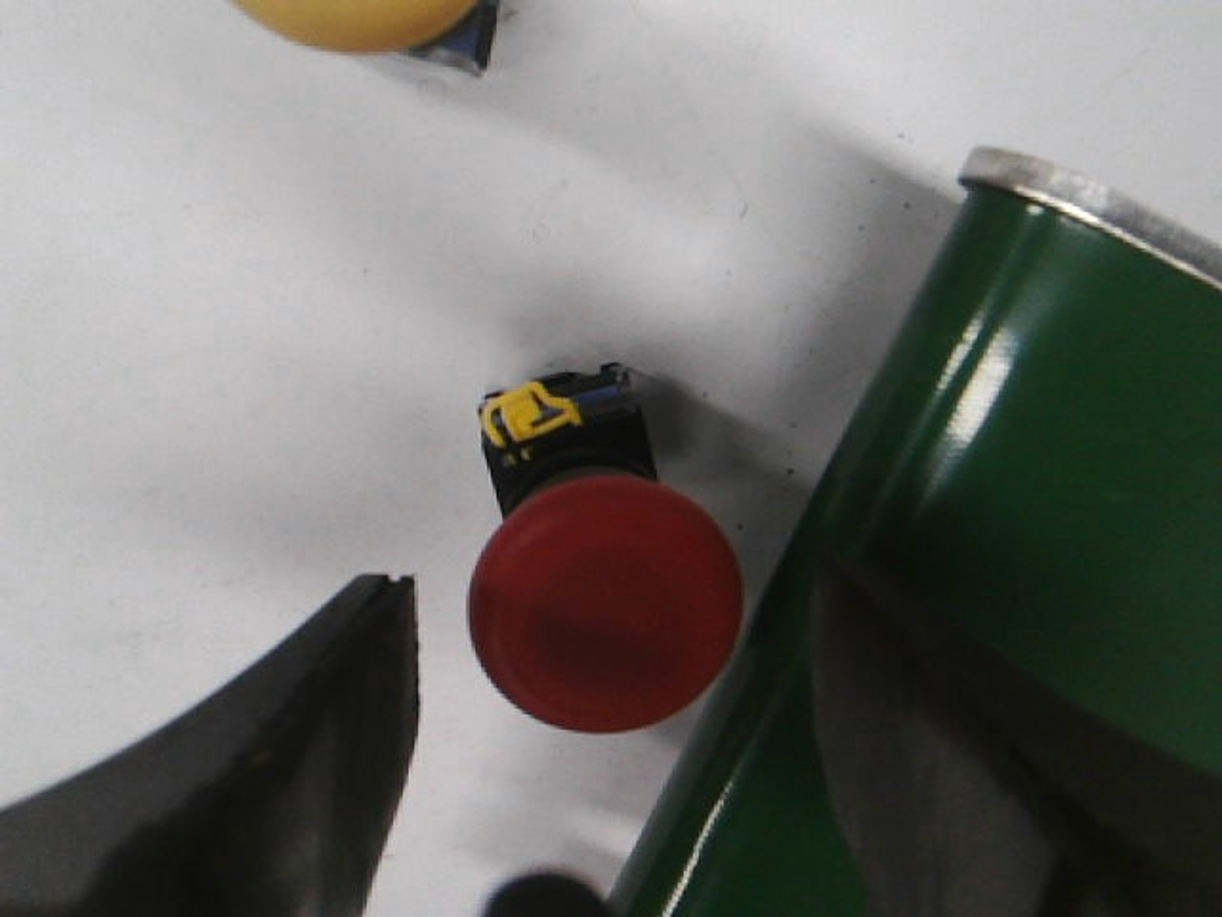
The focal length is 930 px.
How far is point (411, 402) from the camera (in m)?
0.195
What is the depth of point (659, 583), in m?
0.128
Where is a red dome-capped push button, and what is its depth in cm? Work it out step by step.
Pixel: (604, 606)
Edges: (470, 603), (741, 603)
Span in the image = 741 - 470 = 271 px
True span ~ 3.8 cm
Depth = focal length * true span / span in the image = 930 * 3.8 / 271 = 13.0 cm
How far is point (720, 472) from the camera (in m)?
0.207
